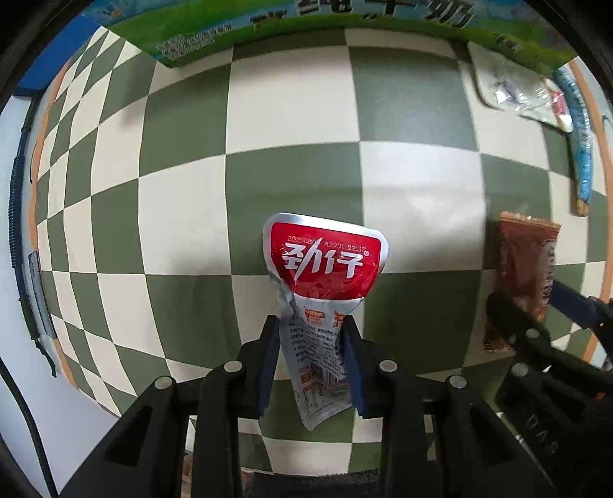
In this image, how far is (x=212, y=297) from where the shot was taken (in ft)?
0.47

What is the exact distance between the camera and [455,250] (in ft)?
0.39

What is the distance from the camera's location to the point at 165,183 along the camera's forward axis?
0.430 ft

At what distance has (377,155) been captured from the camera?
11.5 cm

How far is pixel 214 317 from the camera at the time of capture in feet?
0.48

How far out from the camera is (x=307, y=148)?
0.12 metres

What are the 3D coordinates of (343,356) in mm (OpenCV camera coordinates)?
(16, 46, 104)

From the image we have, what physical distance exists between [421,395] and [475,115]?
15.5 centimetres

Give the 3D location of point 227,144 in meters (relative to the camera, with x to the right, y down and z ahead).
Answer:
(-0.048, -0.068, 0.122)

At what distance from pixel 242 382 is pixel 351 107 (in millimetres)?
140

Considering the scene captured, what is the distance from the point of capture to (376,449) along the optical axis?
0.529ft

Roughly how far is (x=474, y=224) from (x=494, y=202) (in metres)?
0.02

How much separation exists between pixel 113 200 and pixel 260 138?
5.25 inches

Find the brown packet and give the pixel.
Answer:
(523, 268)

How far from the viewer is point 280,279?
102mm

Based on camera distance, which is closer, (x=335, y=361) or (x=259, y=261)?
(x=335, y=361)
